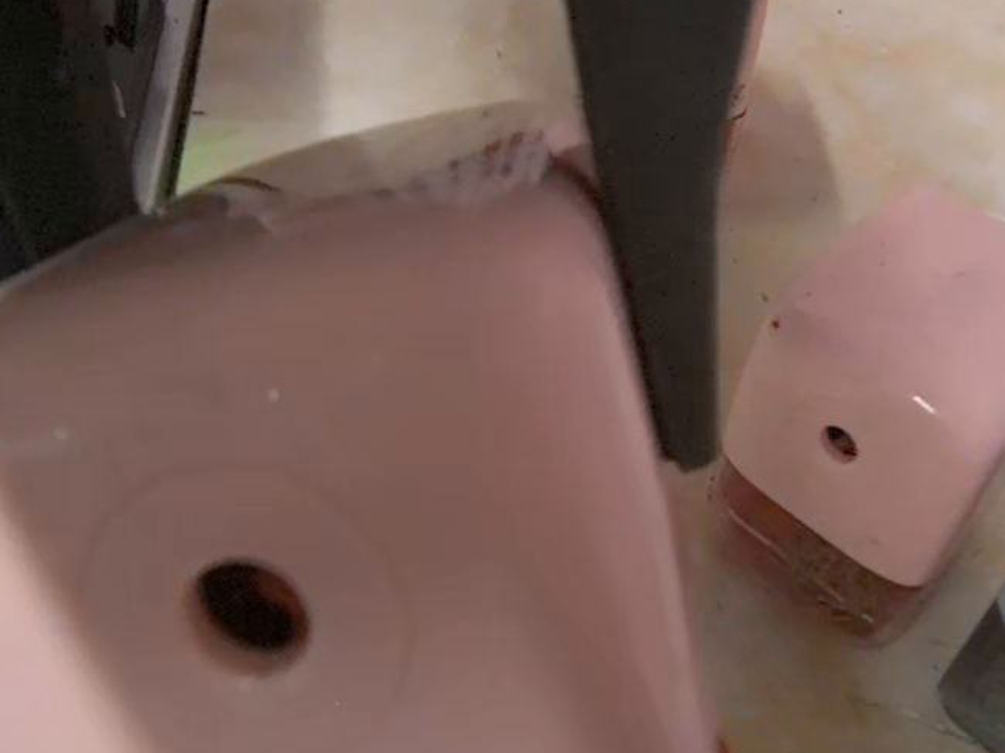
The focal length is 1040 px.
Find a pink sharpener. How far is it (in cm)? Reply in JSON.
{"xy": [916, 347], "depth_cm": 21.2}
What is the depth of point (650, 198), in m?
0.079
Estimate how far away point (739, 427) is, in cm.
23.6
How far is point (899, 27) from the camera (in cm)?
45.4
